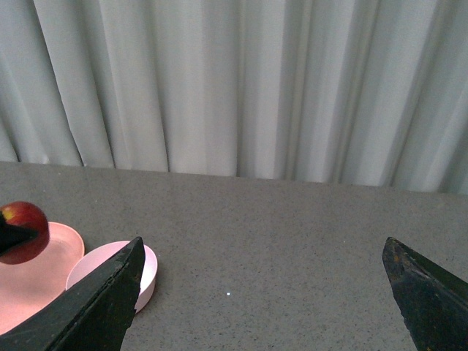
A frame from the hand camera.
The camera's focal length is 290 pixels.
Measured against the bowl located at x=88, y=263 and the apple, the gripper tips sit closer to the apple.
